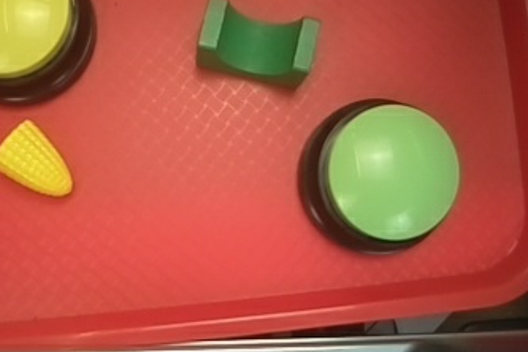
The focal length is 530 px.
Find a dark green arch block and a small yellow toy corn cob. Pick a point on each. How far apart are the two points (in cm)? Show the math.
Dark green arch block: pixel (257, 40), depth ≈ 26.9 cm
Small yellow toy corn cob: pixel (32, 159), depth ≈ 27.0 cm
Difference in the image plane ≈ 13.2 cm
Depth difference = 27.0 - 26.9 = 0.1 cm
Total distance = √(difference in the image plane² + depth difference²) = √(13.2² + 0.1²) = 13.2 cm
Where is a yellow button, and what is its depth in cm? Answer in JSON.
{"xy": [8, 3], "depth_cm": 25.4}
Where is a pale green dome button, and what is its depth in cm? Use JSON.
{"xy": [394, 173], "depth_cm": 24.9}
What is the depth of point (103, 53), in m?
0.29
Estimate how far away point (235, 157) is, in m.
0.29
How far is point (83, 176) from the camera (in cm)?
28.7
